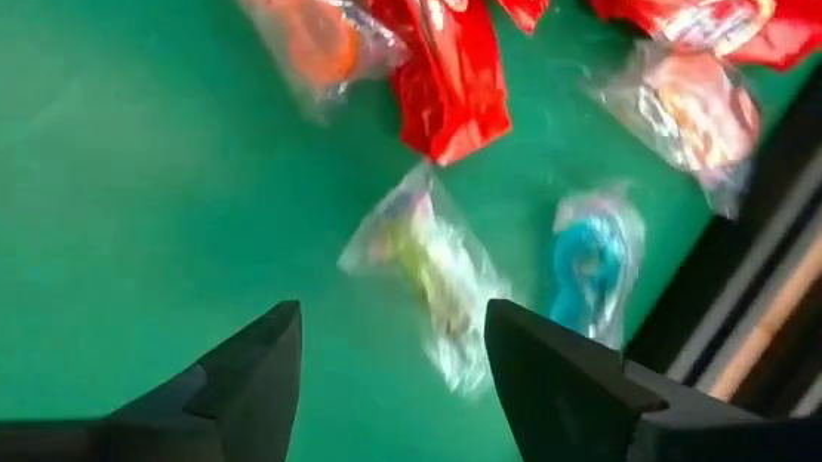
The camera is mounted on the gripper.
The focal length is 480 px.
which direction should the robot hand go, and how much, to face the red candy at (x=744, y=14) straight on
Measure in millimeters. -> Move 103 mm right and 68 mm up.
Forward distance along the approach axis, fingertips to the red candy at (x=744, y=14) (millimeters)? -> It's 59 mm.
